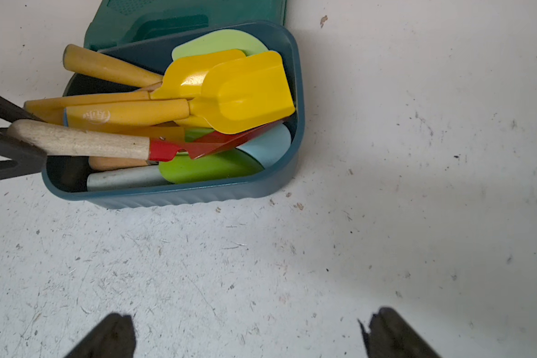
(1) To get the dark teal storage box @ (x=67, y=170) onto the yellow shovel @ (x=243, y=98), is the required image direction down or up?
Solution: up
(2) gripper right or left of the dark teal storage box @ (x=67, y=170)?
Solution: right
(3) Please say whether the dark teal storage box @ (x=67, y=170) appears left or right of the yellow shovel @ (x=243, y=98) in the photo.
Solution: left
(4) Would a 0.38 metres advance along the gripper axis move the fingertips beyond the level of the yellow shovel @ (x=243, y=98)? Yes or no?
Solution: Yes
